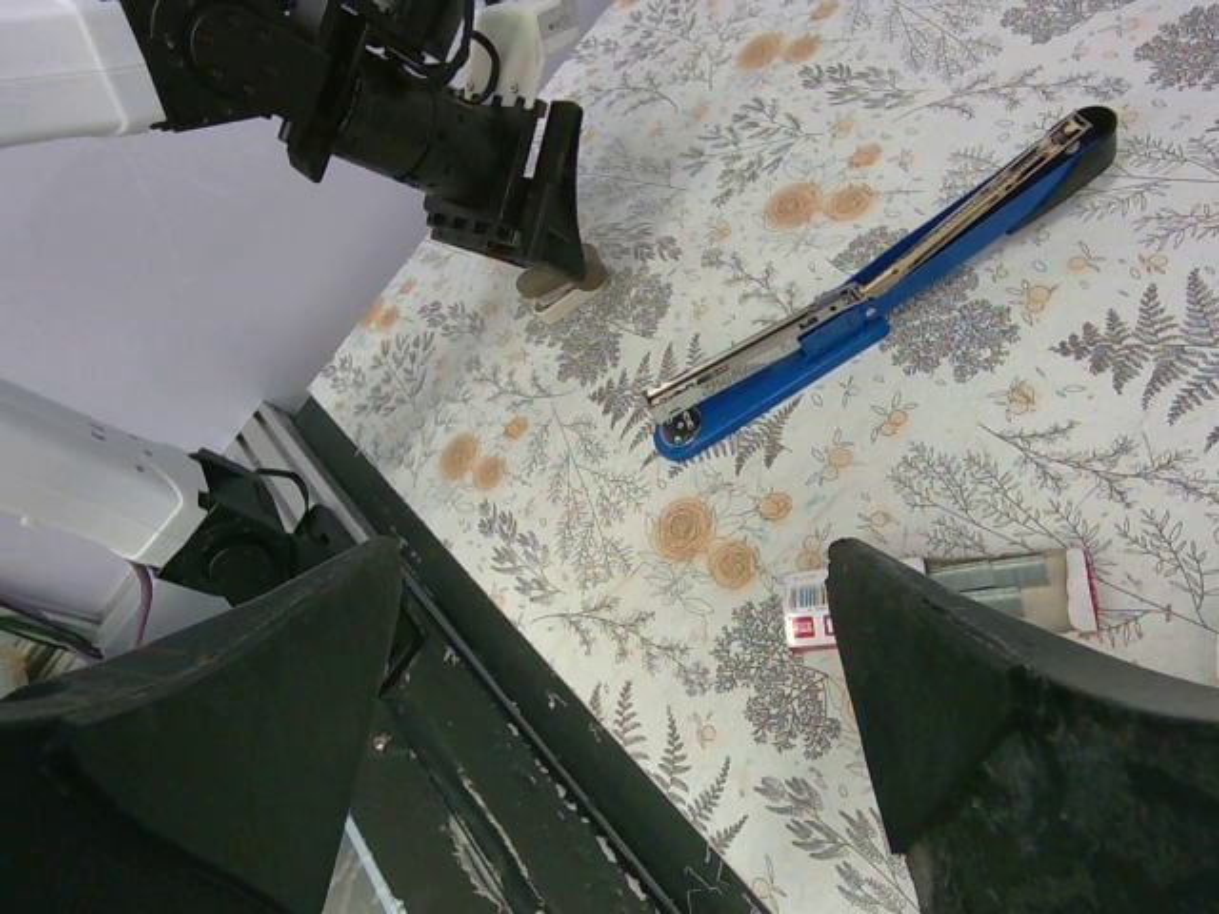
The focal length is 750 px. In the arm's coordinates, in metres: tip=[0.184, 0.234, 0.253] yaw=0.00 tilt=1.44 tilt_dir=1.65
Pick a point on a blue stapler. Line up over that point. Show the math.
Blue stapler: pixel (726, 391)
Going straight down, the gripper lands at: (910, 752)
Error right in the image ≈ -0.064 m
Error up in the image ≈ 0.212 m
Image right, in the arm's axes = (cos(yaw), sin(yaw)) = (cos(0.00), sin(0.00)) = (1.000, 0.000)
Image up, in the arm's axes = (-sin(yaw), cos(yaw)) = (0.000, 1.000)
Move = error right * image right + error up * image up = -0.064 * (1.000, 0.000) + 0.212 * (0.000, 1.000) = (-0.064, 0.212) m
Goal = tip + move = (0.184, 0.234) + (-0.064, 0.212) = (0.120, 0.446) m
Length of the move = sqrt((-0.064)^2 + 0.212^2) = 0.221 m
Lined up to begin with (within 0.02 m)? 0.221 >= 0.02, so no
